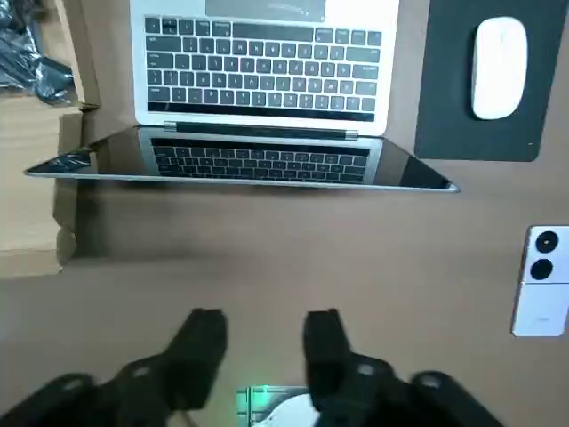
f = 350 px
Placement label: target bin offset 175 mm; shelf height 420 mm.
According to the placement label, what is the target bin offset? 175 mm.
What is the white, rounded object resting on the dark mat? A computer mouse.
delta depth the spot at <340, 302> vs the spot at <112, 36>? 8.6 centimeters.
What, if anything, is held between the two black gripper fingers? Nothing is visibly held.
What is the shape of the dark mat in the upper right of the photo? The dark mat is rectangular.
what depth is the keyboard at <263, 69> at 40.4 centimeters.
